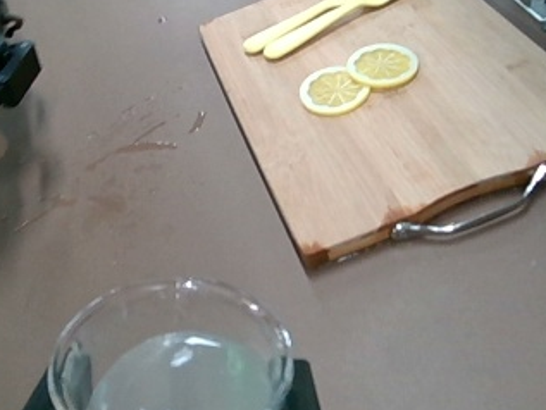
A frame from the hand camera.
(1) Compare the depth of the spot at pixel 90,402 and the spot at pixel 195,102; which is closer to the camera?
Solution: The spot at pixel 90,402
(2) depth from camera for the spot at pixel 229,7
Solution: Roughly 0.713 m
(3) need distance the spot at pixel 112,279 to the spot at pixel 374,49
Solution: Roughly 0.290 m
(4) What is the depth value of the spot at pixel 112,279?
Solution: Roughly 0.493 m
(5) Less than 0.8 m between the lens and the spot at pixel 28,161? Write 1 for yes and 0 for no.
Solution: 1
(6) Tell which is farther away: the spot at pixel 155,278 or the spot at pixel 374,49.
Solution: The spot at pixel 374,49
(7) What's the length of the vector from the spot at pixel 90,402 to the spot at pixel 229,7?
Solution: Roughly 0.614 m
